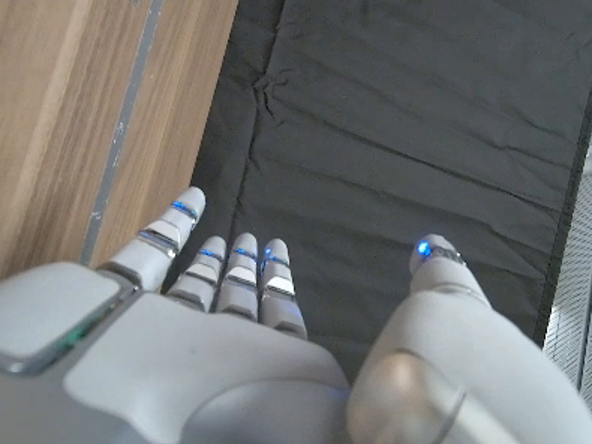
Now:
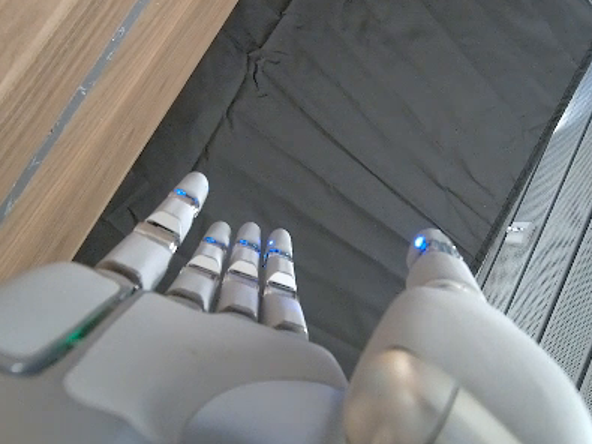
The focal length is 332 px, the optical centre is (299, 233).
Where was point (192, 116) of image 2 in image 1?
[215, 172]
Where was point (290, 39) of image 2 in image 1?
[291, 53]
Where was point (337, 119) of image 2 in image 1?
[365, 117]
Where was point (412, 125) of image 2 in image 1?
[448, 92]
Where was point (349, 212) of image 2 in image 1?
[407, 212]
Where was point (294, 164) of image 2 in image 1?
[333, 182]
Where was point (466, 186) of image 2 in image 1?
[529, 136]
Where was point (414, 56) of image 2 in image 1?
[428, 17]
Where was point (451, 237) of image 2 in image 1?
[529, 199]
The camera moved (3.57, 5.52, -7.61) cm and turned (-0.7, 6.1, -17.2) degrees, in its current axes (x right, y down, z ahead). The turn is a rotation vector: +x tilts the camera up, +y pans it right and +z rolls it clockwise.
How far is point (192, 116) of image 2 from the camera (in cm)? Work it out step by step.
Match in image 1: (215, 172)
Lens distortion: small, but non-square pixels can throw off triangulation
Depth ~ 65.2 cm
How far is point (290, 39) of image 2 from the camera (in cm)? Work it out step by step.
Match in image 1: (291, 53)
Lens distortion: small, but non-square pixels can throw off triangulation
Depth ~ 72.1 cm
